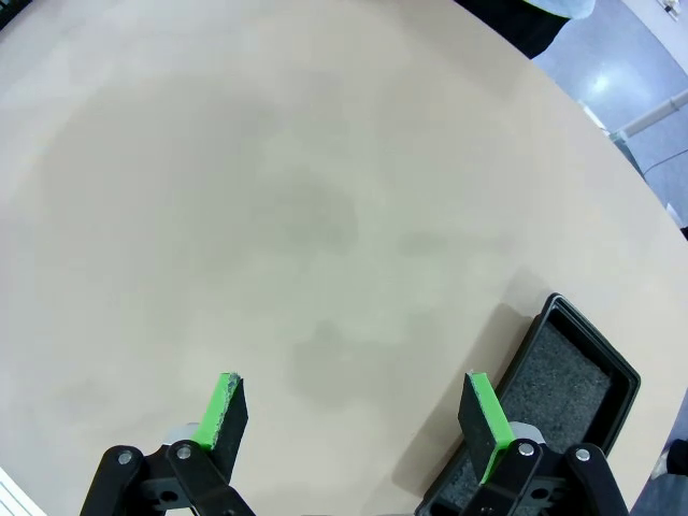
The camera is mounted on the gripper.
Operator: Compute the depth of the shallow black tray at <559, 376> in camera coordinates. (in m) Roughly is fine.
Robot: About 0.26 meters.
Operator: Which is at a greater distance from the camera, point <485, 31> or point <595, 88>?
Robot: Point <595, 88>.
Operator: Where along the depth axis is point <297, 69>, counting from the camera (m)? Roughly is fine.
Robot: About 0.28 meters.
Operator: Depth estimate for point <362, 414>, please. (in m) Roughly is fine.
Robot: About 0.25 meters.
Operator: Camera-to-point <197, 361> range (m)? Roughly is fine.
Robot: About 0.23 meters.
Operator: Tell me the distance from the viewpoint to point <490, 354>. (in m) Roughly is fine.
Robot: About 0.27 meters.
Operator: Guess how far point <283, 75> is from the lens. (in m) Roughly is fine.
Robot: About 0.27 meters.
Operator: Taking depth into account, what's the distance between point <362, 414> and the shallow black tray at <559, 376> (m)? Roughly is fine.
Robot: About 0.15 meters.
